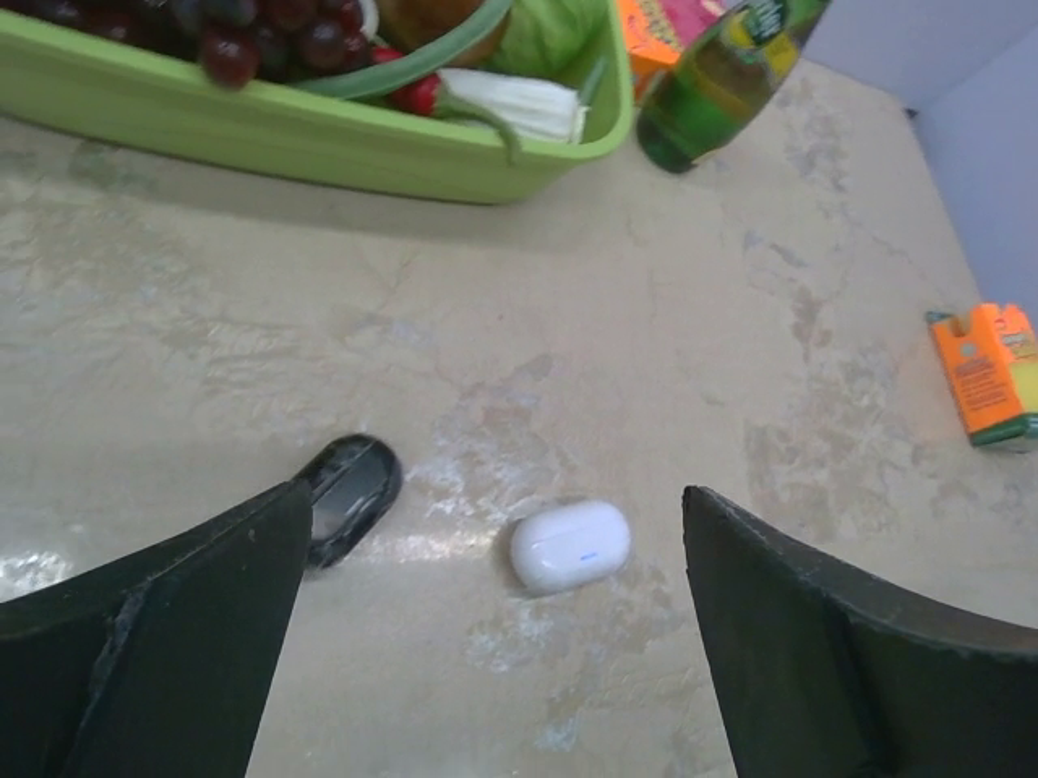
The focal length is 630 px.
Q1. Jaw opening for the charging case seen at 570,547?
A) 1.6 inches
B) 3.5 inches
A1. A

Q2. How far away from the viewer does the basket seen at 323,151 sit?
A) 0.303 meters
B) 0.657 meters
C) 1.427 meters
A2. A

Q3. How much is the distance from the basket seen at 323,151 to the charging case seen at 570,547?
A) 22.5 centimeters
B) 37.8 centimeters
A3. A

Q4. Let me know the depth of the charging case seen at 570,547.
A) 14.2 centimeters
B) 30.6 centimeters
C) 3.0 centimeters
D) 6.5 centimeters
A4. B

